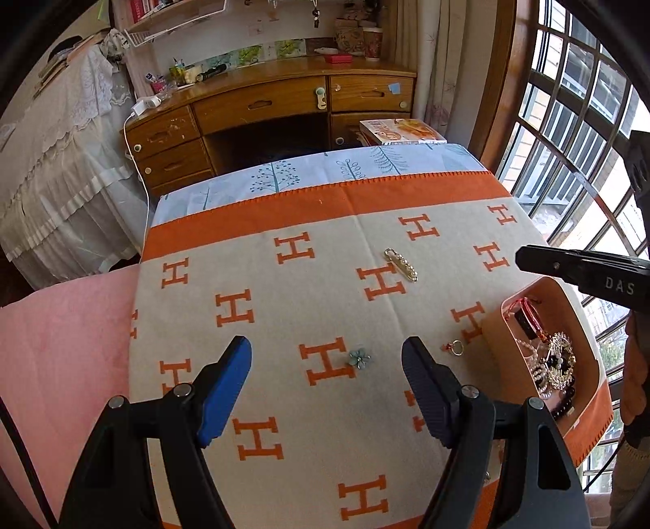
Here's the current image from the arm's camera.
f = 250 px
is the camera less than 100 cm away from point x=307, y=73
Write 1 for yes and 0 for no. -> 1
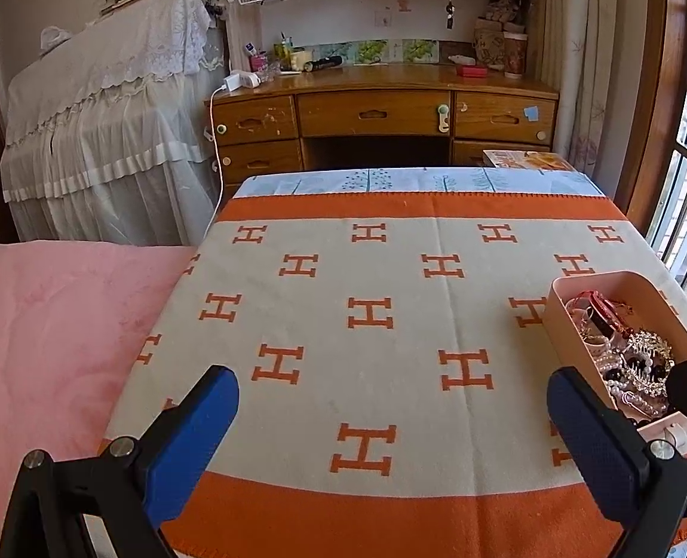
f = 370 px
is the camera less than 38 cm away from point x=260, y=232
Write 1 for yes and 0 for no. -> 0
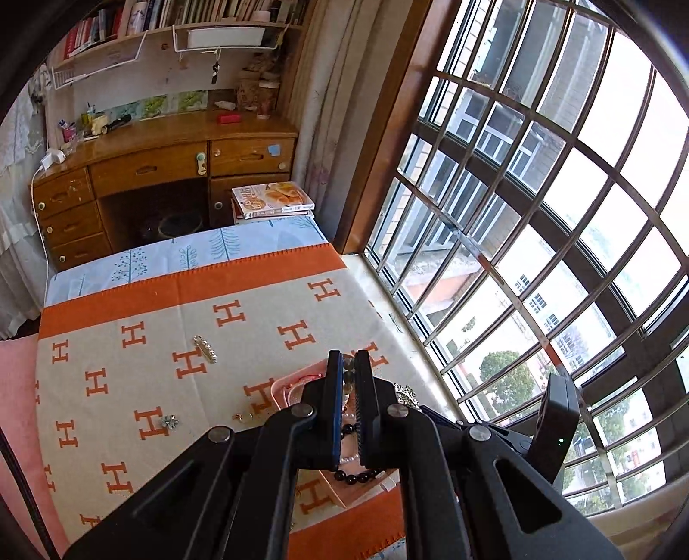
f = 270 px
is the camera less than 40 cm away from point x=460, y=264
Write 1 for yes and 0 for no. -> 0
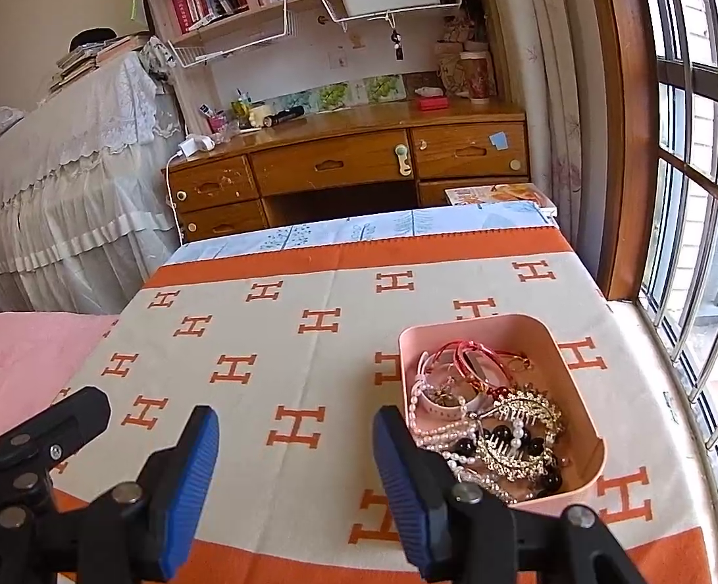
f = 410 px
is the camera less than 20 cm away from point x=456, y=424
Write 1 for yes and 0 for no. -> 0
